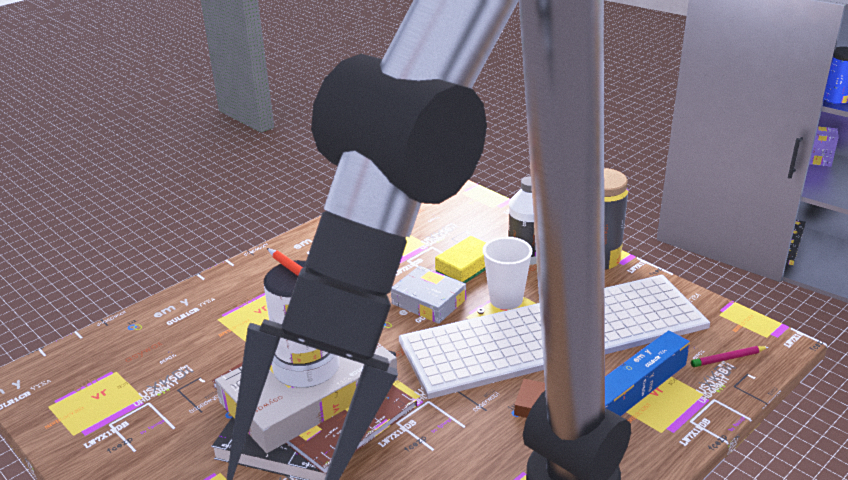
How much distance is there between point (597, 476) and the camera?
96.6 cm

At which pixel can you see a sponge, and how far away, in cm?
(462,260), 140.4 cm

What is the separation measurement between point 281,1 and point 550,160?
4.359m

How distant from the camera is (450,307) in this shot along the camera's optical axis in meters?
1.335

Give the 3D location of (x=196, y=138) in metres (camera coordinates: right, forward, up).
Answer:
(-0.874, 3.401, 0.390)

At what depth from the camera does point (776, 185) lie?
2378 millimetres

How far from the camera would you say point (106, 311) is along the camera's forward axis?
247.7cm

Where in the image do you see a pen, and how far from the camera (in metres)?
(727,356), 1.227 metres

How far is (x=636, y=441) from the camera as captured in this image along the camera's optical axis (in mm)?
1109

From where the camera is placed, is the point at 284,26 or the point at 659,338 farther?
the point at 284,26

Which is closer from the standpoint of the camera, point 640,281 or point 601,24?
point 601,24

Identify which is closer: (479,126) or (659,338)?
(479,126)

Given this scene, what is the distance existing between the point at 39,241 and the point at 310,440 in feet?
6.706

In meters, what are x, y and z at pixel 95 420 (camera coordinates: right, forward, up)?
(-0.434, 1.168, -0.238)

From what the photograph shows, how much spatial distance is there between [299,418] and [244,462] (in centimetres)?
9.2

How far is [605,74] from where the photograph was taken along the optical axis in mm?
3824

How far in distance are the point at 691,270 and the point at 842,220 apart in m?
0.498

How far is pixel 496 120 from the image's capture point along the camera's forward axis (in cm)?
346.2

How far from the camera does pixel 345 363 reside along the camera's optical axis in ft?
3.736
